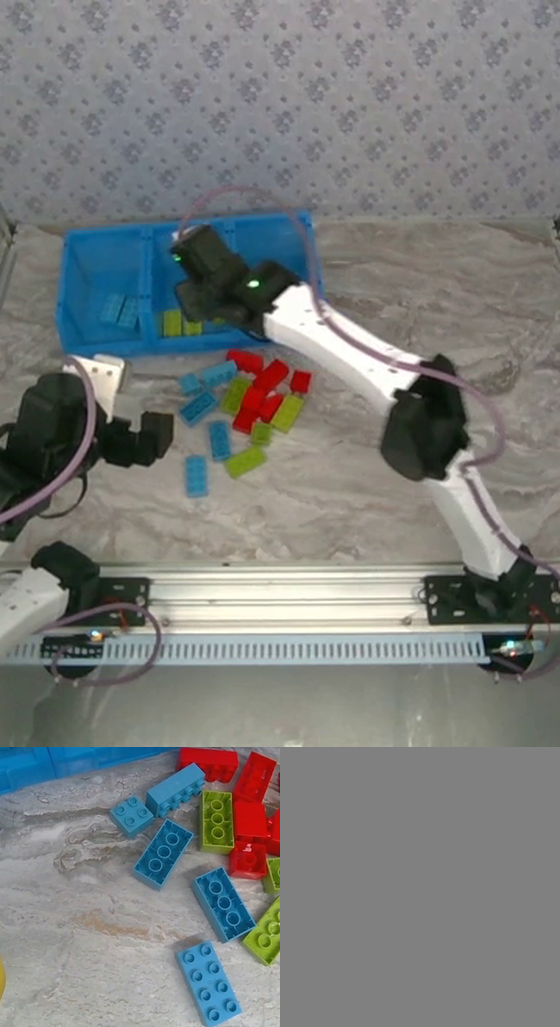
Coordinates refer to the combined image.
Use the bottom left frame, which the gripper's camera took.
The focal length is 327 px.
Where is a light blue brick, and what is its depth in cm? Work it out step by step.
Pixel: (210, 983)
Opposite edges: (191, 991), (226, 975)
Apparent span = sqrt((226 - 191)^2 + (991 - 975)^2) = 38 px
True span ≈ 3.3 cm
Distance from the camera = focal length * true span / apparent span = 327 * 3.3 / 38 = 28.4 cm
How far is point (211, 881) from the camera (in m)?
0.317
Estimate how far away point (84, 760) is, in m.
0.320
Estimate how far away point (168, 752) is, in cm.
38.7
